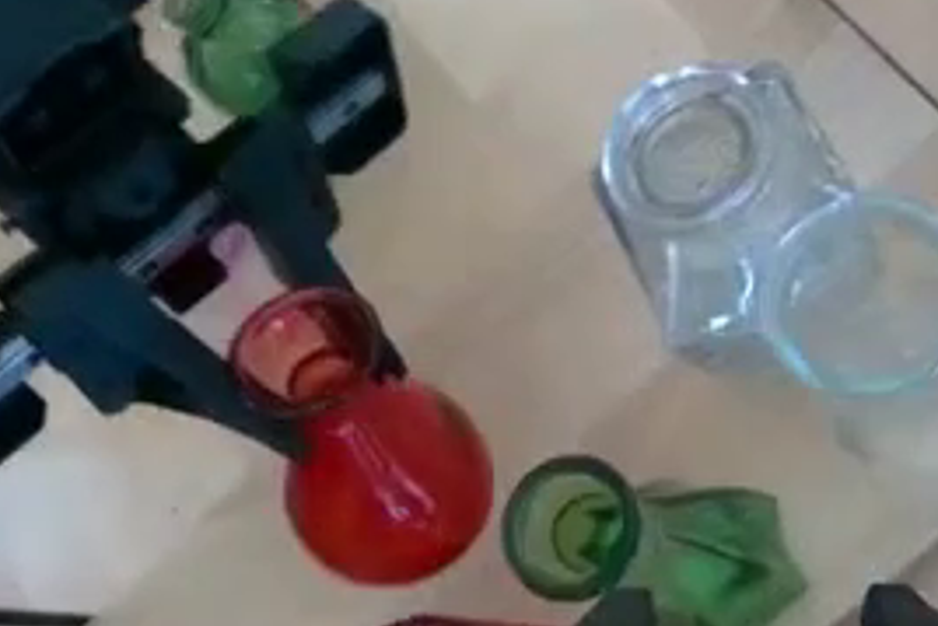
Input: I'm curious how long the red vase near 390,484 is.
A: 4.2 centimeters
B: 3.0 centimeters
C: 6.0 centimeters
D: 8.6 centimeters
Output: D: 8.6 centimeters
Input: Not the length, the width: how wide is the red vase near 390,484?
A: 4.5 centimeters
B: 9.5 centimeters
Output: A: 4.5 centimeters
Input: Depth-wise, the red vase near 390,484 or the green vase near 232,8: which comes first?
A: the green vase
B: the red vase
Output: B: the red vase
